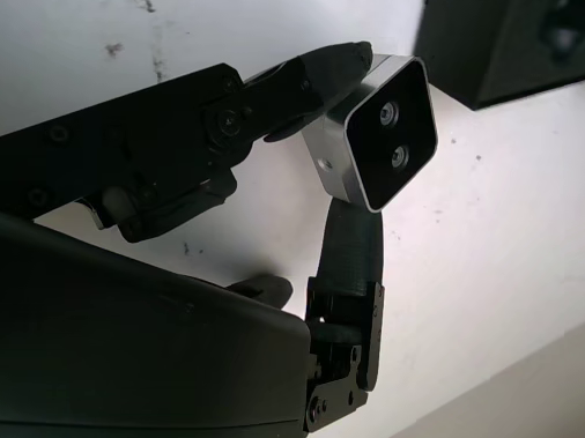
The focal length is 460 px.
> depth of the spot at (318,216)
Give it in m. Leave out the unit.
0.237
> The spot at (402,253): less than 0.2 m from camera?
No.
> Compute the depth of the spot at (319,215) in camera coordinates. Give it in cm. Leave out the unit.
23.8
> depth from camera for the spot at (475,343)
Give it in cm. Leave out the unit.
52.4
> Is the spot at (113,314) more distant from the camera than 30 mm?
Yes.
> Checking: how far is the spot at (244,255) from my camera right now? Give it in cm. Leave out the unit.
23.1
